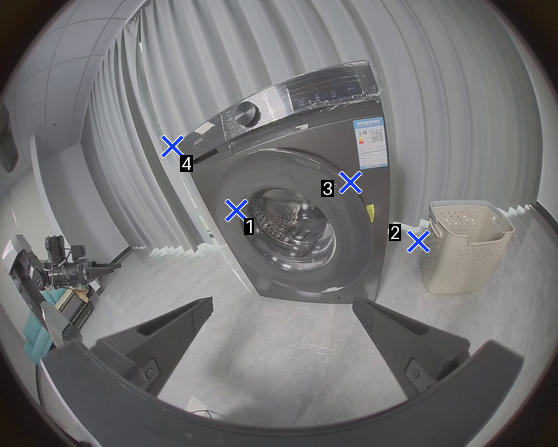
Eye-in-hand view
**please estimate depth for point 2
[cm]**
74.1

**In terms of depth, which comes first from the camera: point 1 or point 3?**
point 3

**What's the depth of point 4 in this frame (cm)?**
95.6

